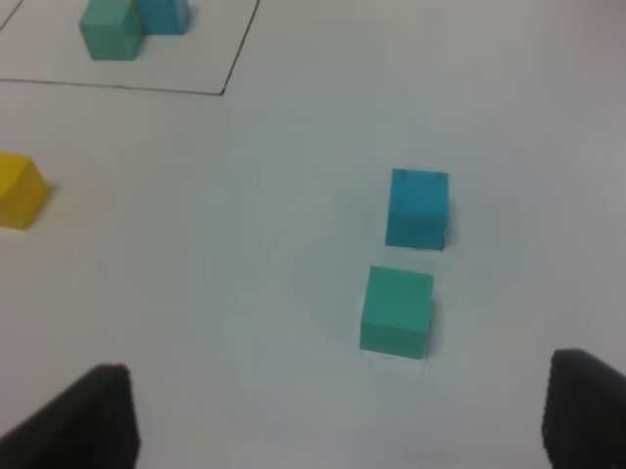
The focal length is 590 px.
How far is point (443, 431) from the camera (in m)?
0.35
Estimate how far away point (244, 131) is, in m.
0.51
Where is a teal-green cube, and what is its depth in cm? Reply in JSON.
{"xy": [397, 311], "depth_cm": 35.9}
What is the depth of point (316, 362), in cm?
37.9
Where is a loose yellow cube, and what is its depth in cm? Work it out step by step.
Position in the image: (19, 191)
Edges: (24, 156), (24, 229)
Size in pixels = 229 - 156 = 73 px
Actual size ≈ 5.4 cm
Depth = focal length · actual size / size in pixels = 590 · 5.4 / 73 = 43.6 cm
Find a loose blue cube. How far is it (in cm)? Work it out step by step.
Position in the image: (419, 206)
Edges: (415, 248), (422, 171)
Size in pixels = √((422 - 415)² + (248 - 171)²) = 77 px
Actual size ≈ 5.6 cm
Depth = focal length · actual size / size in pixels = 590 · 5.6 / 77 = 42.9 cm
